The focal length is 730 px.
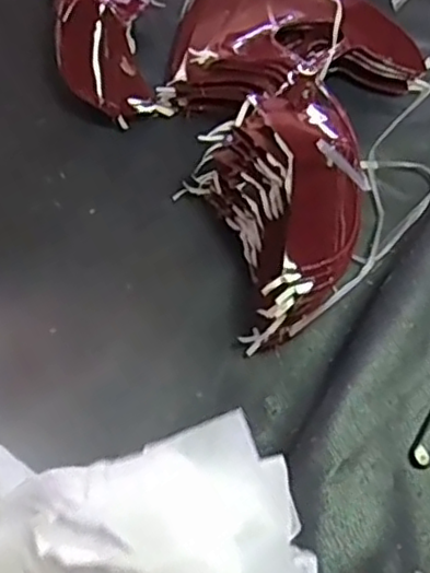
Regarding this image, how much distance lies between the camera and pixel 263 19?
0.622 meters

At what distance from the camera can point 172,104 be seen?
0.631 metres

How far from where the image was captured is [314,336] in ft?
1.821

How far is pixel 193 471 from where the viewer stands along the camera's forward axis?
1.335ft

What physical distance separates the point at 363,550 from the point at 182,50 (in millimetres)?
419

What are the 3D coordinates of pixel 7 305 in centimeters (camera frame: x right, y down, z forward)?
(-16.0, 1.3, 58.5)

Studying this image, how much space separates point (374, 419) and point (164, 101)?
1.051 ft

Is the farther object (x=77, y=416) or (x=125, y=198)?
(x=125, y=198)

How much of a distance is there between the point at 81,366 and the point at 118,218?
126mm

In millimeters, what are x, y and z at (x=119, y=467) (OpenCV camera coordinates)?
(-50, 97, 413)

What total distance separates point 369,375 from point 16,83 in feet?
1.328

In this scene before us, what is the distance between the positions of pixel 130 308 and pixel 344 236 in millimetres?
183

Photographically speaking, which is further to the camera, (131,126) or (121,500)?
(131,126)

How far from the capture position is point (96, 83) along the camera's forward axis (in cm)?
61.9

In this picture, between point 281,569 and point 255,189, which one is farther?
point 255,189

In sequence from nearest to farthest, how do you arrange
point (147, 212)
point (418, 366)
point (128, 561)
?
point (128, 561) → point (418, 366) → point (147, 212)

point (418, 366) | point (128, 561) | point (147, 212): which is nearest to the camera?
point (128, 561)

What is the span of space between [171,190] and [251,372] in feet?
0.557

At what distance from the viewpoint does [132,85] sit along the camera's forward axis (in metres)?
0.636

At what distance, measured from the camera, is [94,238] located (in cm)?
60.8

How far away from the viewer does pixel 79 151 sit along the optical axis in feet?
2.075

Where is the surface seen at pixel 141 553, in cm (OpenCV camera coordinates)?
(-3.6, 13.5, 39.3)

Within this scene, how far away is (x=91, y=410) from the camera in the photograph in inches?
21.76
